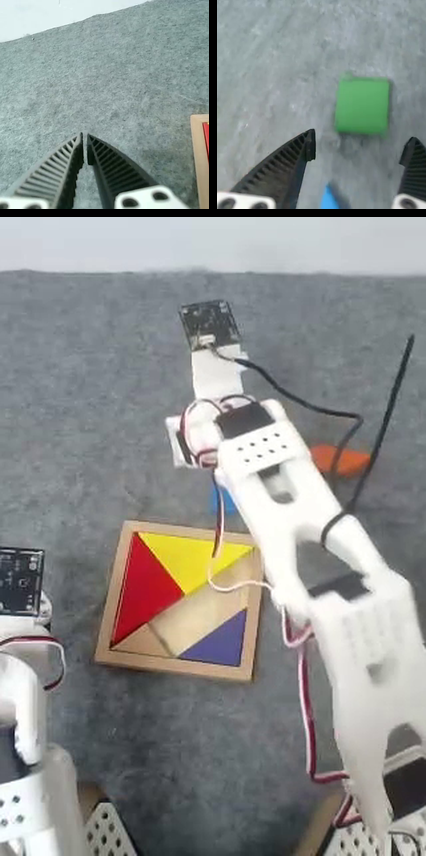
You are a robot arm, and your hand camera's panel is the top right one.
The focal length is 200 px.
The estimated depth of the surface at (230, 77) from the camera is 170 millimeters.
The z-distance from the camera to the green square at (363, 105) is 140 millimeters.
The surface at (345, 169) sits 141 millimeters from the camera.
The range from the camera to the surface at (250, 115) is 161 millimeters.
